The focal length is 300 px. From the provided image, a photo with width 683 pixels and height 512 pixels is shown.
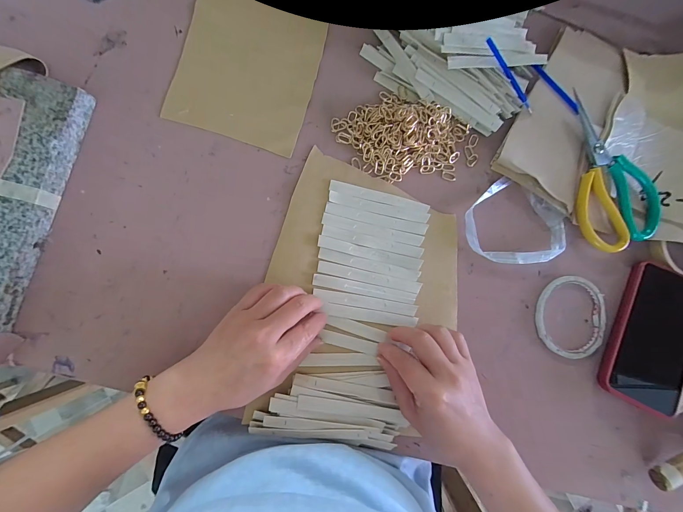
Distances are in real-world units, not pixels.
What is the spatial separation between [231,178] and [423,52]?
260 millimetres

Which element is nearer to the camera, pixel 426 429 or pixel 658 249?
pixel 426 429

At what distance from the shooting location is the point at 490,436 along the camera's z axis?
270mm

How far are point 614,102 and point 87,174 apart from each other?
0.611m

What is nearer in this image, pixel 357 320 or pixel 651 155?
pixel 357 320

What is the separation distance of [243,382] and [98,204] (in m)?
0.242

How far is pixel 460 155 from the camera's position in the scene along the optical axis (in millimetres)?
356

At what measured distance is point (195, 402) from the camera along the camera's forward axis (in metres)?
0.243

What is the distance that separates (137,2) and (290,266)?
1.130 ft

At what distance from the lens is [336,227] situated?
0.328m

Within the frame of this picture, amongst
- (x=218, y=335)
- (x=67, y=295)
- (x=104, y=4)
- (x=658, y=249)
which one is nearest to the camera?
(x=218, y=335)

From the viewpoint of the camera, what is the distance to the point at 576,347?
1.152 ft

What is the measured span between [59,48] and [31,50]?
0.082ft

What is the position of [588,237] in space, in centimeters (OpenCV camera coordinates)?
(29.1, -2.2, 34.9)

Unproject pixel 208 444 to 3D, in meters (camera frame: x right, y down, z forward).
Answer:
(-0.141, 0.201, 0.315)

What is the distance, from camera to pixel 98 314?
0.977 feet

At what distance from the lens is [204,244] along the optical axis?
1.043 feet

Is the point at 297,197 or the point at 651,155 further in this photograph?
the point at 651,155

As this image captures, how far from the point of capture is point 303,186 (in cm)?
33.1

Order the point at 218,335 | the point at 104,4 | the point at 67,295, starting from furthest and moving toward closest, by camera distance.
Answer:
the point at 104,4 → the point at 67,295 → the point at 218,335

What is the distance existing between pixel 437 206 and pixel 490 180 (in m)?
0.076

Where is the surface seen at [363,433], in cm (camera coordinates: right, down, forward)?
(2.2, 17.6, 29.4)

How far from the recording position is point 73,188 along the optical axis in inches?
12.08
